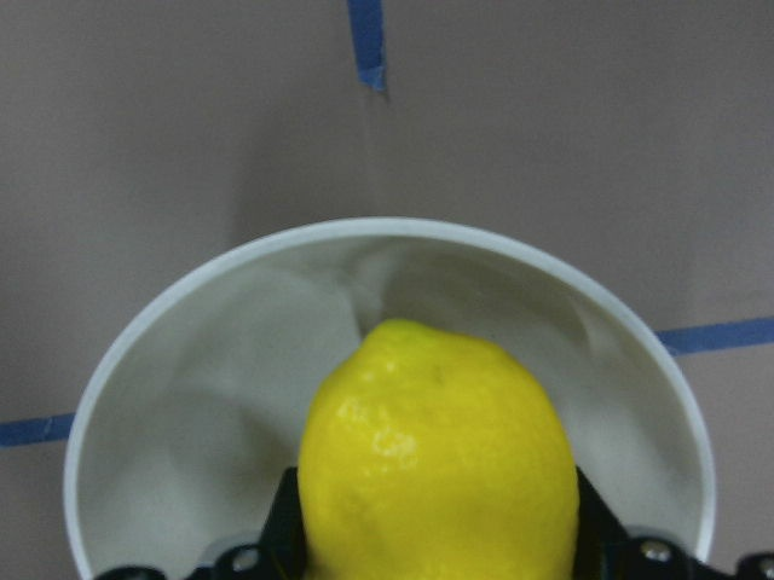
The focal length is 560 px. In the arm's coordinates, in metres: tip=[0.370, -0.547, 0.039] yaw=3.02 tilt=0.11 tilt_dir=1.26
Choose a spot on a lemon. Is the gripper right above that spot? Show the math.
Lemon: pixel (439, 458)
Going straight down, the gripper lands at: (424, 421)
Gap right in the picture ≈ 0.001 m
Gap up in the picture ≈ 0.028 m (measured parallel to the ground, though from here the point appears below the landing spot)
Picture right, in the arm's axes = (cos(yaw), sin(yaw)) = (cos(3.02), sin(3.02)) = (-0.993, 0.121)
Picture up, in the arm's axes = (-sin(yaw), cos(yaw)) = (-0.121, -0.993)
Move = gap right · picture right + gap up · picture up = 0.001 · (-0.993, 0.121) + 0.028 · (-0.121, -0.993) = (-0.004, -0.028) m
Goal = tip + move = (0.370, -0.547) + (-0.004, -0.028) = (0.366, -0.575) m
Distance to move = √((-0.004)² + (-0.028)²) = 0.028 m
Lined up (within 0.02 m)? 0.028 ≥ 0.02, so no
